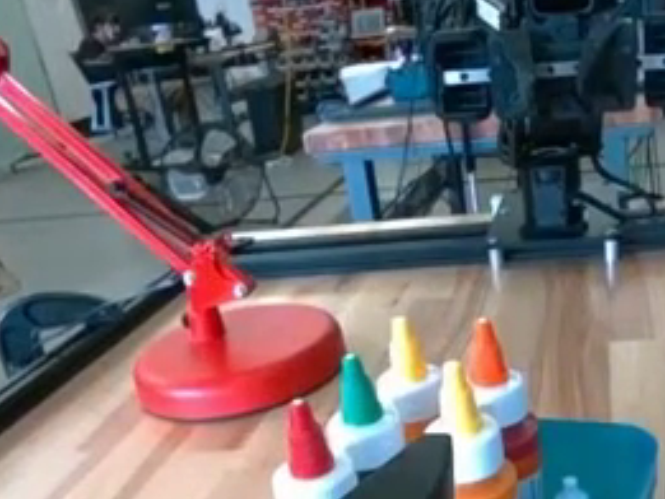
Query: Range to pixel (x=352, y=255)?
Result: The distance from the camera to pixel (x=352, y=255) comes out to 806 mm.
Query: Which one is deeper in the image, pixel (x=579, y=227) or pixel (x=564, y=416)?
Result: Of pixel (x=564, y=416) and pixel (x=579, y=227), the more remote from the camera is pixel (x=579, y=227).
Query: Looking at this photo, what's the depth of pixel (x=449, y=390)?
Result: Pixel (x=449, y=390) is at a depth of 287 mm.
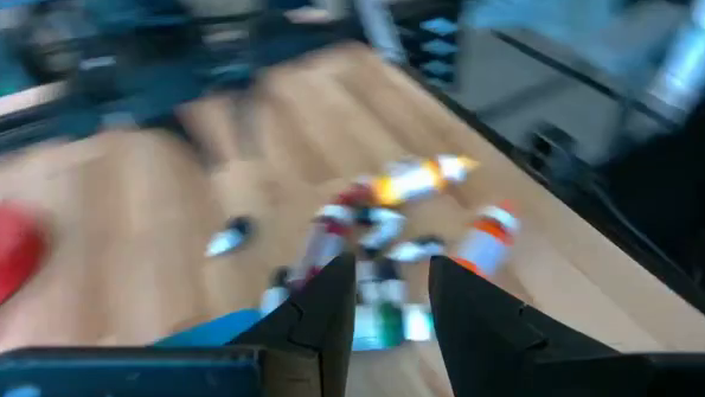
Query: Range to pixel (x=544, y=332)?
Result: The distance from the camera to pixel (x=544, y=332) comes out to 62 mm.
Query: Which one is deeper in the image, pixel (x=457, y=113) or pixel (x=502, y=283)?
Result: Of pixel (x=502, y=283) and pixel (x=457, y=113), the more remote from the camera is pixel (x=457, y=113).
Query: Looking at this photo, what's the depth of pixel (x=89, y=298)?
Result: Pixel (x=89, y=298) is at a depth of 386 mm.
